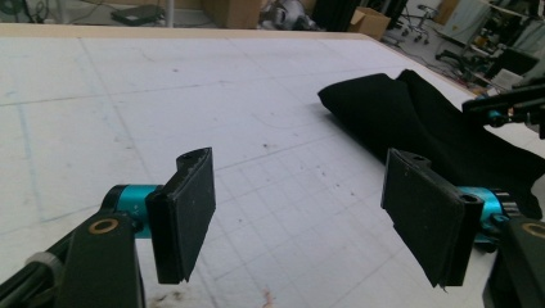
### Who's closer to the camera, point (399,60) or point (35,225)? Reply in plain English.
Point (35,225).

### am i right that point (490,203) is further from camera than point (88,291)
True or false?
true

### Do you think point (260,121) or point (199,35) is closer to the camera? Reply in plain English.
Point (260,121) is closer to the camera.

